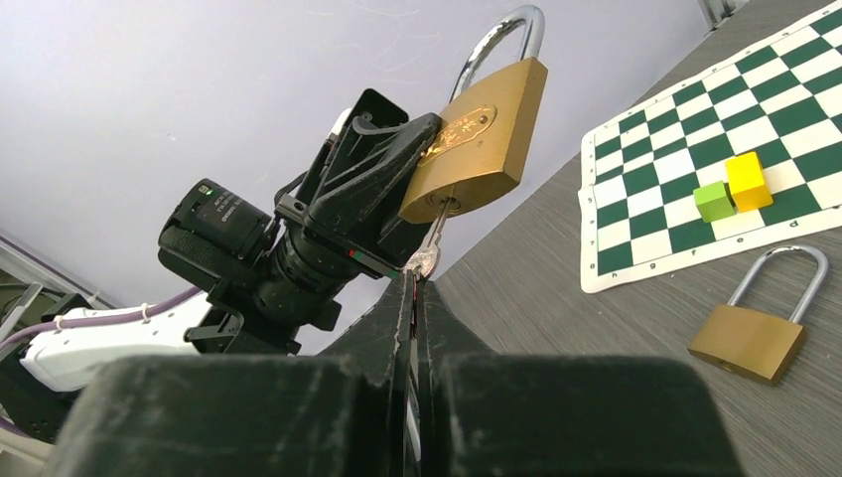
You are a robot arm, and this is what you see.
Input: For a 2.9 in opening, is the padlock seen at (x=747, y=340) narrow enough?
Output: Yes.
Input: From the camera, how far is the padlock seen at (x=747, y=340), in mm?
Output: Depth: 297 mm.
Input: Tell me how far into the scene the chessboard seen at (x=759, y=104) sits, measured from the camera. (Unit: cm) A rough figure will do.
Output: Around 46 cm.
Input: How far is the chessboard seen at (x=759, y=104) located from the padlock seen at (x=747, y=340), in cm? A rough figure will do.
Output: Roughly 30 cm.
